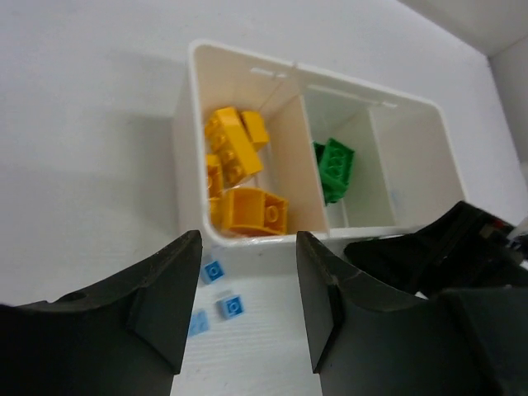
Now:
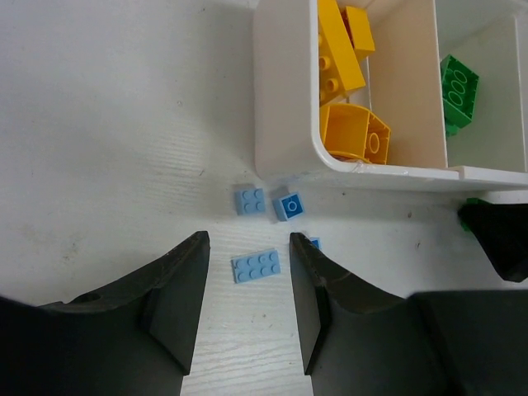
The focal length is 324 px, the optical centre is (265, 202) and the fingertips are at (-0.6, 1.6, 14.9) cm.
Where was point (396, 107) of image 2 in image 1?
[290, 182]
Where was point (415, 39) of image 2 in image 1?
[295, 132]
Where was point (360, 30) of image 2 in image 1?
[255, 128]
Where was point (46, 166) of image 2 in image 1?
out of view
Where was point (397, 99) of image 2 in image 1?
[290, 176]
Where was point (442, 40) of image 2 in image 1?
[324, 127]
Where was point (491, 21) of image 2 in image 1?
[356, 111]
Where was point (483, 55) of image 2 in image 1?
[354, 136]
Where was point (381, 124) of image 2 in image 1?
[276, 198]
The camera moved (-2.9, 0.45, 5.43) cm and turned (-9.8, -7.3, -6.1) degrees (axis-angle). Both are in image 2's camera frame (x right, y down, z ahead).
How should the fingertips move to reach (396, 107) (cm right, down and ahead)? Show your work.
Match in image 1: (290, 182)
Lens distortion: small
With the camera's turn undone = (290, 182) rotated by (9.8, 7.3, 6.1) degrees = (339, 130)
Parallax in x = 339 - 396 = -57 px
Pixels from centre = 339 - 265 = 74 px
Depth = (focal length × move right - pixels from centre × move ahead) / parallax = (324 × (-2.9) - 74 × 5.43) / (-57) = (-939.6 - 401.82) / (-57) = -1341.42 / (-57) = 23.5 cm
Right of the camera = (x - centre x) × depth / focal length = (396 - 265) × 23.5 / 324 = 9.5 cm
Down from the camera = (y - centre y) × depth / focal length = (107 - 202) × 23.5 / 324 = -6.9 cm
From the fingertips = (right, down, depth) - fingertips = (9.5, -6.9, 23.5) - (-0.6, 1.6, 14.9) = (10.1, -8.5, 8.6) cm
Would closing now pinch that exact spot? no
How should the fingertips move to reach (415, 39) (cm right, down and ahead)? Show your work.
Match in image 1: (295, 132)
Lens distortion: small
With the camera's turn undone = (295, 132) rotated by (9.8, 7.3, 6.1) degrees = (351, 75)
Parallax in x = 351 - 415 = -64 px
Pixels from centre = 351 - 265 = 86 px
Depth = (focal length × move right - pixels from centre × move ahead) / parallax = (324 × (-2.9) - 86 × 5.43) / (-64) = (-939.6 - 466.98) / (-64) = -1406.58 / (-64) = 22.0 cm
Right of the camera ≈ 10.3 cm
Down from the camera ≈ -11.3 cm
From the fingertips = (right, down, depth) - fingertips = (10.3, -11.3, 22.0) - (-0.6, 1.6, 14.9) = (10.9, -12.9, 7.1) cm
Would closing now pinch that exact spot? no
